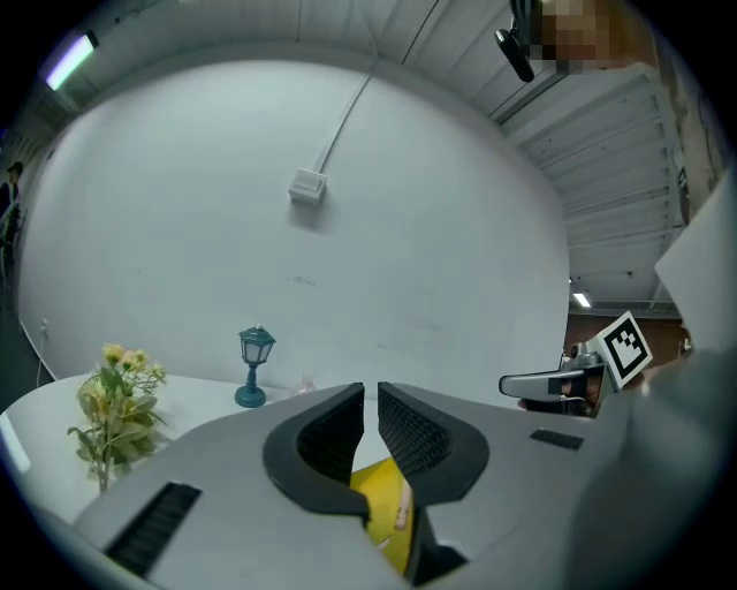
[INFO] 3D distance between the point at [273, 311] and the point at [401, 330]: 0.384 m.
[INFO] the point at [273, 311] z distance from camera: 0.438 m.
[INFO] z offset the point at [465, 299] from the point at [343, 171]: 0.126 m.
[INFO] depth at the point at [263, 339]: 0.336 m.
[INFO] spatial distance the point at [366, 278] to the point at [465, 299]: 0.399 m.
